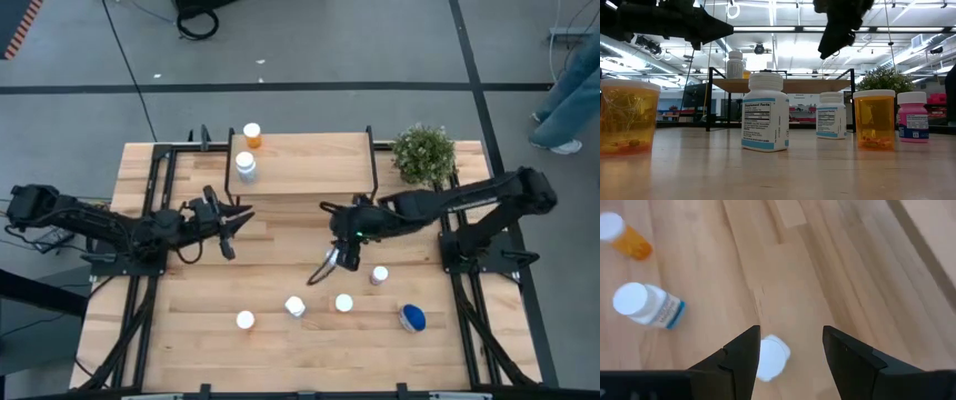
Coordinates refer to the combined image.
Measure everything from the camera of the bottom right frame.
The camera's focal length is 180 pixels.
Q: How much space is there between your fingertips and the sixth white cap at <769, 358>? Answer in a sentence.
A: Distance from the claw tips to the sixth white cap at <769, 358> is estimated at 3.3 inches.
